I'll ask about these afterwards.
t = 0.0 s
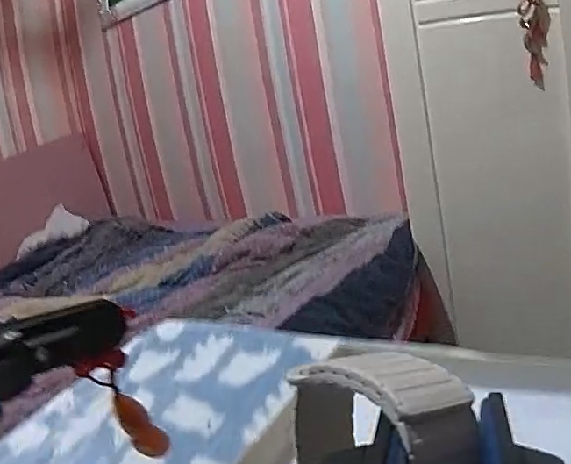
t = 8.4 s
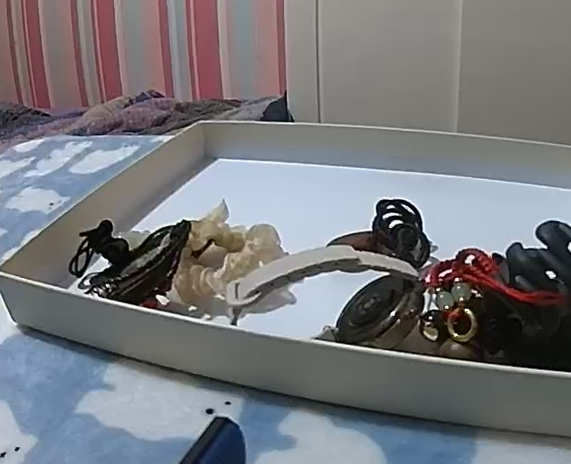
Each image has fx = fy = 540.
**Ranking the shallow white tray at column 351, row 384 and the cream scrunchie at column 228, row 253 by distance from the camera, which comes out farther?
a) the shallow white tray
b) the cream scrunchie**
b

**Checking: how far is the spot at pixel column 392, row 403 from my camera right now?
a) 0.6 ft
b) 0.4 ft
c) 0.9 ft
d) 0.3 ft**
a

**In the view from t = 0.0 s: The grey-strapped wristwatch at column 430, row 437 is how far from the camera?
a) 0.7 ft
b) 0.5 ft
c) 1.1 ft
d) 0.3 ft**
d

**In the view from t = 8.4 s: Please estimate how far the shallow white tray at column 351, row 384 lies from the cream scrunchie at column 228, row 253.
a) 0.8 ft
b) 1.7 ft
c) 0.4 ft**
c

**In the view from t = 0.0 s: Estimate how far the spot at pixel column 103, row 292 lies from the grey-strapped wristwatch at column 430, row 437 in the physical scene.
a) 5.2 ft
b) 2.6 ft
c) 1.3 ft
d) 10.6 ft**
a

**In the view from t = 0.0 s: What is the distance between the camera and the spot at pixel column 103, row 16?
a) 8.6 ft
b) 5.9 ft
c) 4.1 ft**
a

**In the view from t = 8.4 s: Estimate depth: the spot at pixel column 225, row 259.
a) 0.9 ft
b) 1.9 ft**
a

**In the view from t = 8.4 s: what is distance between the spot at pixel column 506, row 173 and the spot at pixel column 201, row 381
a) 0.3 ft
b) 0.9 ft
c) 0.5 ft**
b

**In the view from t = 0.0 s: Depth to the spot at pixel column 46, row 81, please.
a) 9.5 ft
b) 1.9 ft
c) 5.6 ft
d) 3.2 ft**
a

